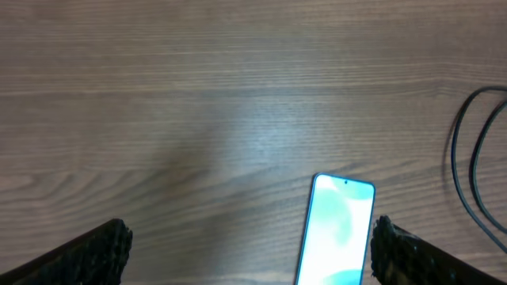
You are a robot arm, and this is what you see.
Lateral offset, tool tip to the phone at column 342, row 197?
10 centimeters to the right
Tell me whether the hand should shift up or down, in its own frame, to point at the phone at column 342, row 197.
down
